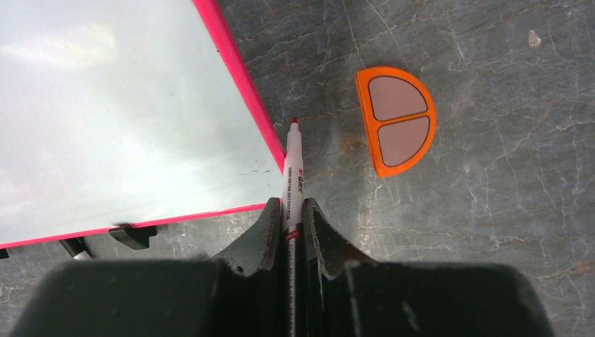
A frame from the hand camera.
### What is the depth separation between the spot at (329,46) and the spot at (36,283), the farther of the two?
Just about 8.6 cm.

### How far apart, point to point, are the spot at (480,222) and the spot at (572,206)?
That's roughly 5.7 cm.

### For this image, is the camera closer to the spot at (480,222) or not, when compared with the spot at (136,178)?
No.

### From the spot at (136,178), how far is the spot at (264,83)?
Around 10.3 cm.

